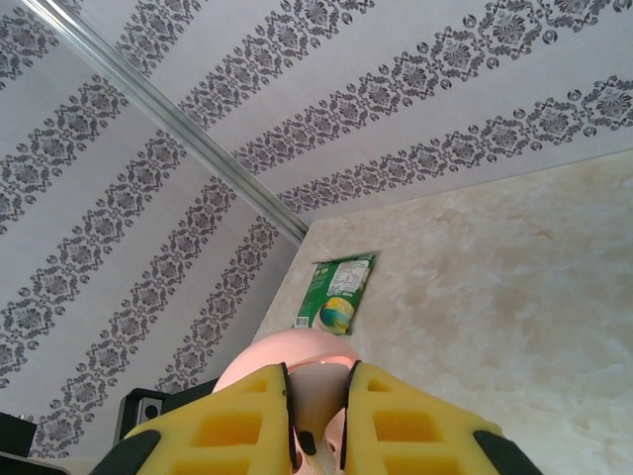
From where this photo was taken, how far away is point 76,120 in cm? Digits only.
65.9
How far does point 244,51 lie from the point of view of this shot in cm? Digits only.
57.8
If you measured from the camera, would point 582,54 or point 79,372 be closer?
point 582,54
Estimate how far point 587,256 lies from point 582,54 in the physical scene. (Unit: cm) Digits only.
21.1
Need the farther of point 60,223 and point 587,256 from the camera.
point 60,223
